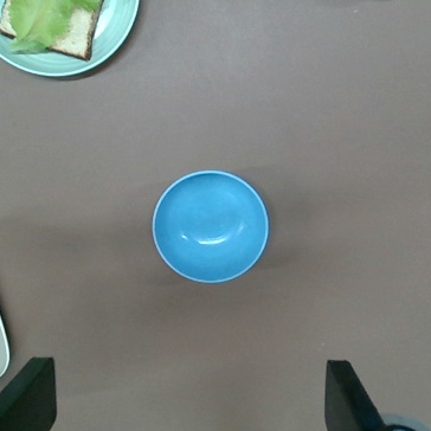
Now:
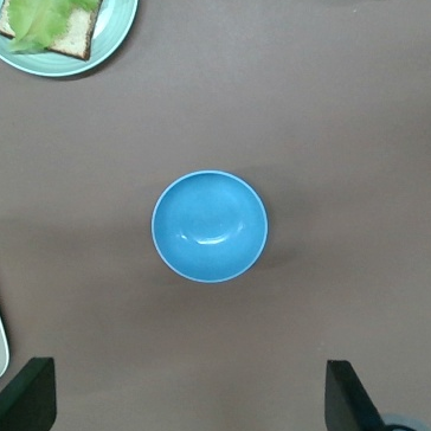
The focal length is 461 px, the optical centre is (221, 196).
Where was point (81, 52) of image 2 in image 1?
[82, 52]
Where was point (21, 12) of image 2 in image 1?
[23, 12]
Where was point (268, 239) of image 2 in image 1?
[268, 240]
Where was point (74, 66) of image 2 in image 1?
[75, 66]
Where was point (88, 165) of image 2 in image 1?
[89, 165]
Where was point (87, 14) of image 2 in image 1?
[88, 14]
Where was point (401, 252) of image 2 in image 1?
[402, 253]
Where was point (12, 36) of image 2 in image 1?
[13, 35]
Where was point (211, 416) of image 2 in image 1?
[211, 416]
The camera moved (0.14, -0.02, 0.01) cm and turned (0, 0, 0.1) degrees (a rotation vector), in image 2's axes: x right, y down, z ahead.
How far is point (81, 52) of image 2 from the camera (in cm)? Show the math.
Same point in image 1: (82, 52)
Lens distortion: small
With the camera's turn undone = (82, 52) rotated by (0, 0, -0.1) degrees = (82, 52)
Shift in x = 82 - 81 = 1 px, too small to triangulate
Estimated depth ≈ 52.9 cm
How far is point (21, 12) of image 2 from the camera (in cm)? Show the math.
Same point in image 1: (23, 12)
Lens distortion: small
With the camera's turn undone = (23, 12) rotated by (0, 0, -0.1) degrees = (23, 12)
Shift in x = 23 - 21 = 2 px, too small to triangulate
Estimated depth ≈ 50.6 cm
